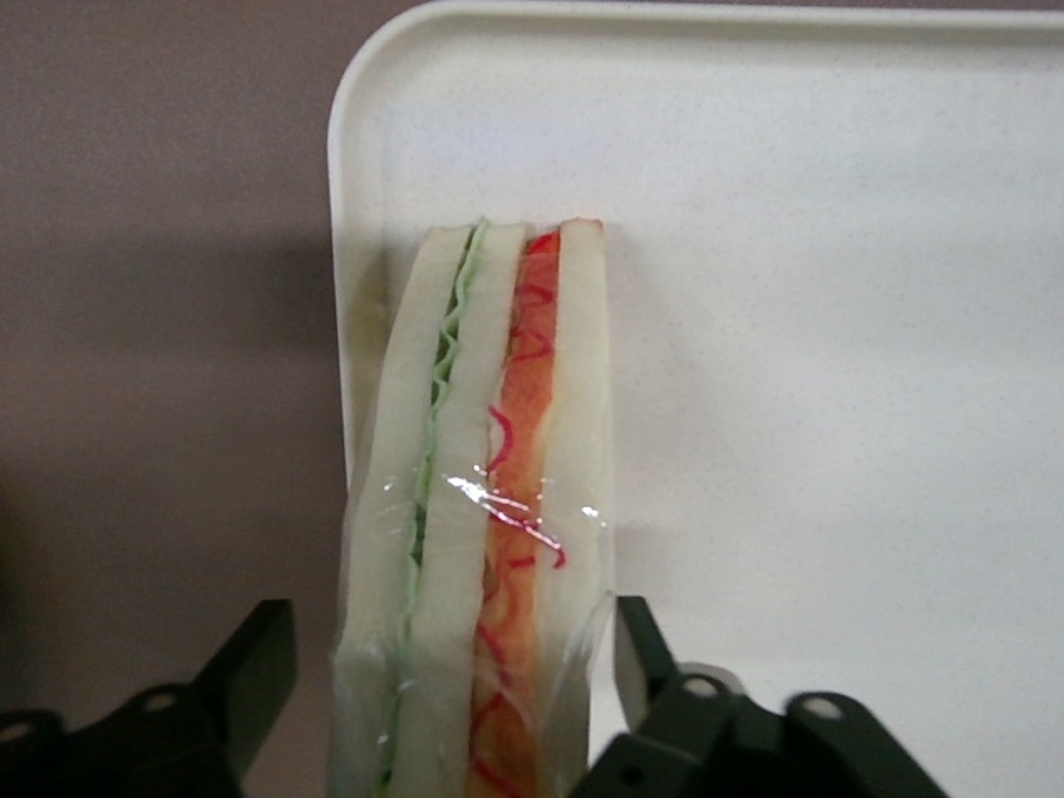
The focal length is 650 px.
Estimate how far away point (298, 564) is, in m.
0.215
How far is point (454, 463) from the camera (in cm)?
13.9
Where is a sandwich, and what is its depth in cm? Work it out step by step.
Position in the image: (481, 532)
Opposite edges: (351, 504), (610, 515)
Apparent size = √((610 - 351)² + (515 - 504)²) = 259 px
Actual size ≈ 5.6 cm
Distance = focal length × actual size / apparent size = 650 × 5.6 / 259 = 14.1 cm
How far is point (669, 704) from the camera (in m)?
0.107
